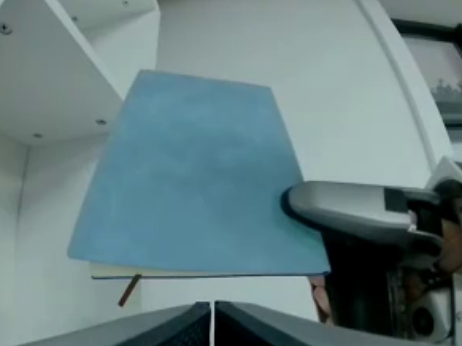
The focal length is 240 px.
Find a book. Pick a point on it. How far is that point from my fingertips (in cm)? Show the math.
Where the fingertips would meet: at (234, 295), depth ≈ 11.0 cm
Book: at (197, 164), depth ≈ 16.7 cm
Ahead = object depth - fingertip depth = 16.7 - 11.0 = 5.7 cm
Right of the fingertips ≈ -2.2 cm
Down from the fingertips ≈ -6.8 cm
Total distance = √(ahead² + right² + down²) = √(5.7² + (-2.2)² + (-6.8)²) = 9.1 cm
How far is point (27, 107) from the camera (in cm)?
27.2
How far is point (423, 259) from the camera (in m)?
0.127
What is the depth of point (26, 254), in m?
0.327
